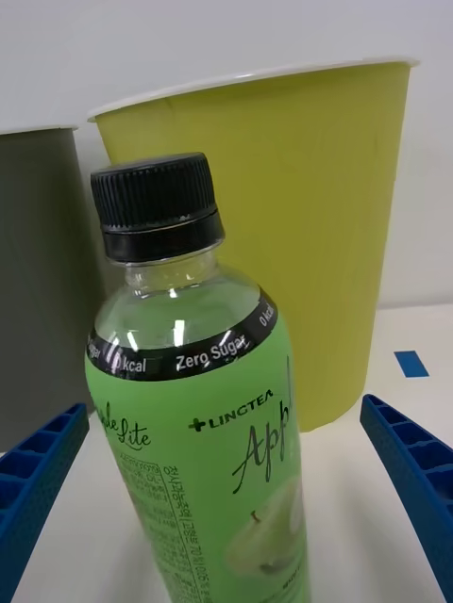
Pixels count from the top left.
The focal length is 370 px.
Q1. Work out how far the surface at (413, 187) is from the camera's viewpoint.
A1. approx. 14.0 in

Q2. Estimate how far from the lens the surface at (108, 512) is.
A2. approx. 9.3 in

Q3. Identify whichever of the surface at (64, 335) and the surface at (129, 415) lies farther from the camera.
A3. the surface at (64, 335)

